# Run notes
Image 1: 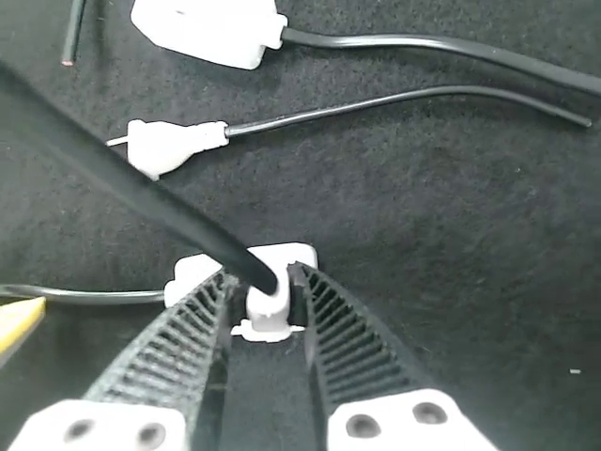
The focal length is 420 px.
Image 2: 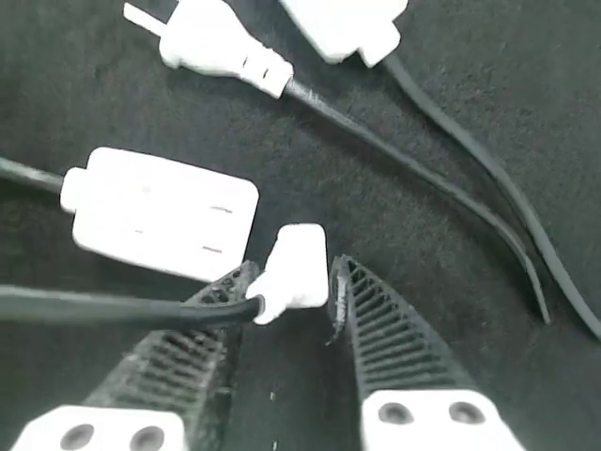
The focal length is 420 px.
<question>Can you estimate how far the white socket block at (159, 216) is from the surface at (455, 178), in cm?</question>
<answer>9.8 centimetres</answer>
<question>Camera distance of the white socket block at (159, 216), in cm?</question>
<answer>12.3 centimetres</answer>
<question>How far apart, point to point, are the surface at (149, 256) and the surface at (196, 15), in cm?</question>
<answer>7.3 centimetres</answer>
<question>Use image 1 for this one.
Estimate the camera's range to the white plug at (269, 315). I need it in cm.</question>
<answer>11.7 centimetres</answer>
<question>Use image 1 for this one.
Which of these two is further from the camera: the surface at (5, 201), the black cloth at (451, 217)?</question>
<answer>The surface at (5, 201)</answer>
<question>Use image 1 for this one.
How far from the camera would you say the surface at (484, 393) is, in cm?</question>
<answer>14.0 centimetres</answer>
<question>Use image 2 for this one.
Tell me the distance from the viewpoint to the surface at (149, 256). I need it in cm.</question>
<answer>12.3 centimetres</answer>
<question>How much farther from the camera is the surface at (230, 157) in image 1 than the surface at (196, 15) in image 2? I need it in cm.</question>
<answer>3.8 centimetres</answer>
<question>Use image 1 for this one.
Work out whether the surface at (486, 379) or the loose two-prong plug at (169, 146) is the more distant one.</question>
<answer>The loose two-prong plug at (169, 146)</answer>
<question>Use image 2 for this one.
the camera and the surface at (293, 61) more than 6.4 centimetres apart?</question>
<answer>Yes</answer>
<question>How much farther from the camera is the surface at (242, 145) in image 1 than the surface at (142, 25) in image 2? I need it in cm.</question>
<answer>3.1 centimetres</answer>
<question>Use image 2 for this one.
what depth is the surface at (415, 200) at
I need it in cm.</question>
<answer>14.5 centimetres</answer>
